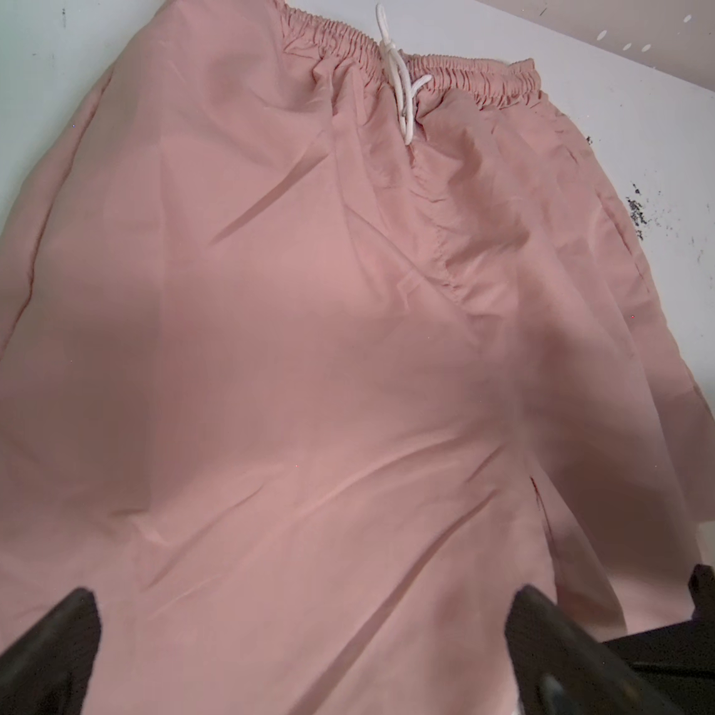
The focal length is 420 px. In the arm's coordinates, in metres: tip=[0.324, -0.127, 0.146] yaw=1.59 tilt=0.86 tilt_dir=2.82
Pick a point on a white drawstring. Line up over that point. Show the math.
White drawstring: at (401, 85)
Spot straight below the gripper: (208, 564)
Error right in the picture: about 0.119 m
Error up in the picture: about 0.303 m
Picture right, in the arm's axes = (cos(yaw), sin(yaw)) = (cos(1.59), sin(1.59)) = (-0.019, 1.000)
Picture up, in the arm's axes = (-sin(yaw), cos(yaw)) = (-1.000, -0.019)
Move = error right * picture right + error up * picture up = 0.119 * (-0.019, 1.000) + 0.303 * (-1.000, -0.019) = (-0.305, 0.113) m
Target = tip + move = (0.324, -0.127) + (-0.305, 0.113) = (0.019, -0.014) m
Distance to move = sqrt((-0.305)^2 + 0.113^2) = 0.325 m
Lined up before the move (within 0.02 m)? 0.325 >= 0.02, so no
